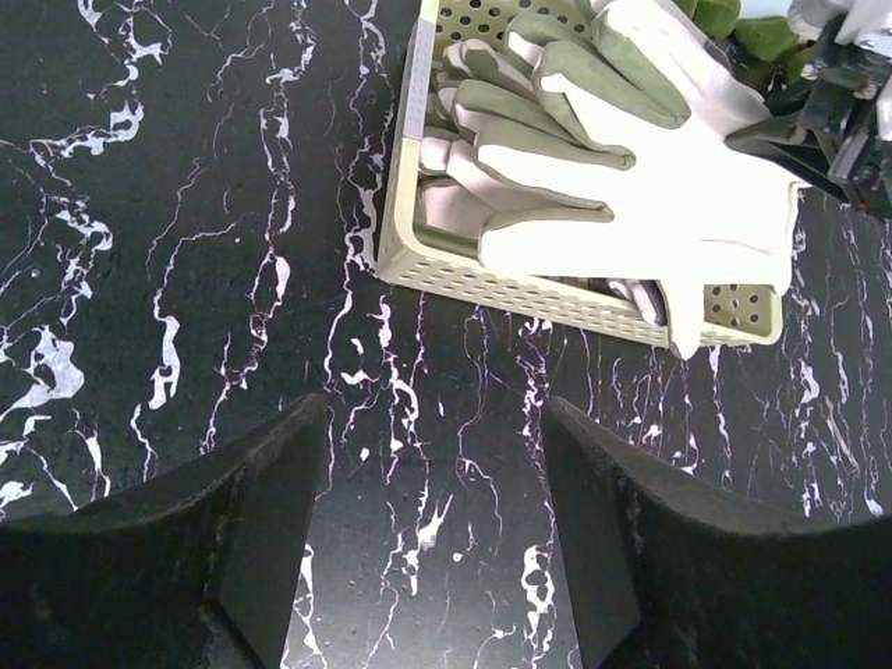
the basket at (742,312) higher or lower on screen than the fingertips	Higher
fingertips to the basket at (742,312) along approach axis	19.8cm
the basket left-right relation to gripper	Right
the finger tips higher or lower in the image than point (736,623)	Higher
